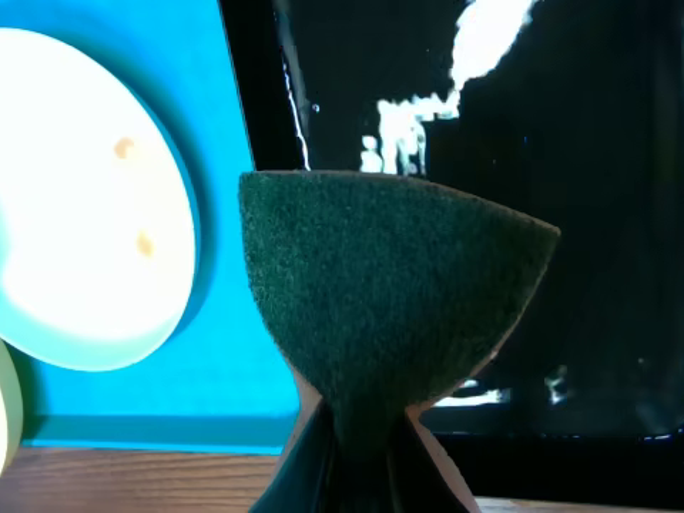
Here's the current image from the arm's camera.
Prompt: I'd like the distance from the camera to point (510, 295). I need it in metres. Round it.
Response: 0.08 m

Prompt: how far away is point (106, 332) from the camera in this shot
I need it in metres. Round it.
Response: 0.29 m

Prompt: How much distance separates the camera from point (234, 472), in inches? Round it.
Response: 12 in

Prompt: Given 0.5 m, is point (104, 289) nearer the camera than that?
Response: yes

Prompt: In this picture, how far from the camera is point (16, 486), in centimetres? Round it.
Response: 37 cm

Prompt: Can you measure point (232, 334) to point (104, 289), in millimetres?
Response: 84 mm

